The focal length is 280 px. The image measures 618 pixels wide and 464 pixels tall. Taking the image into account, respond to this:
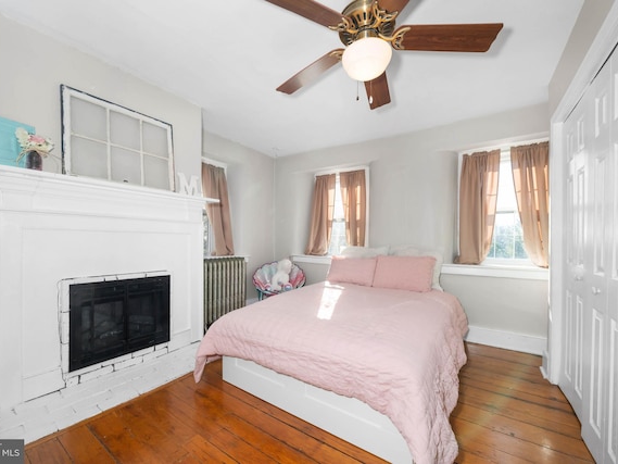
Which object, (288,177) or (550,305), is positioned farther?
(288,177)

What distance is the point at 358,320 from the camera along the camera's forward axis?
1.91m

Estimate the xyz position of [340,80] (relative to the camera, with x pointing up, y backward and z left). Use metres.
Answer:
(1.30, -2.42, -0.26)

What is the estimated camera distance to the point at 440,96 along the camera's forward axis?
2712mm

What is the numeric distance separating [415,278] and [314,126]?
83.3 inches

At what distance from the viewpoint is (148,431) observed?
1.61 meters

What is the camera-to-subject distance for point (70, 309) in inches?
74.5

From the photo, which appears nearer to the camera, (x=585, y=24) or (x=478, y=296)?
(x=585, y=24)

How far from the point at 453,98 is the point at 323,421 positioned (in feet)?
9.69

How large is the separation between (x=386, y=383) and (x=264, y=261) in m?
3.32

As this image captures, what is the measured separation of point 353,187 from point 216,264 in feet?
7.28

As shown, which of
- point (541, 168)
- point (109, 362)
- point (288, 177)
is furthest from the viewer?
point (288, 177)

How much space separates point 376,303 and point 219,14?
232 cm

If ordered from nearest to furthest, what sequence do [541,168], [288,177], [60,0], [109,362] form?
[60,0], [109,362], [541,168], [288,177]

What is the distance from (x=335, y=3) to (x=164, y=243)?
2.26 meters

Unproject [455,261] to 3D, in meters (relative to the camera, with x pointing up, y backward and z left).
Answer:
(-0.35, -3.45, -1.75)

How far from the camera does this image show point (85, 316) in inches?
78.0

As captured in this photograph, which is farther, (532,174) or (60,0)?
(532,174)

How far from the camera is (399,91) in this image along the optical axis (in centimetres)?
262

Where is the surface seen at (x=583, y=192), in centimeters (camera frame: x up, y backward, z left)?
(23, -175, -163)

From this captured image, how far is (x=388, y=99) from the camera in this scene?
6.51ft

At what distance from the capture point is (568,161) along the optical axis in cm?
211

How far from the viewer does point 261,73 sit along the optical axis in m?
2.32
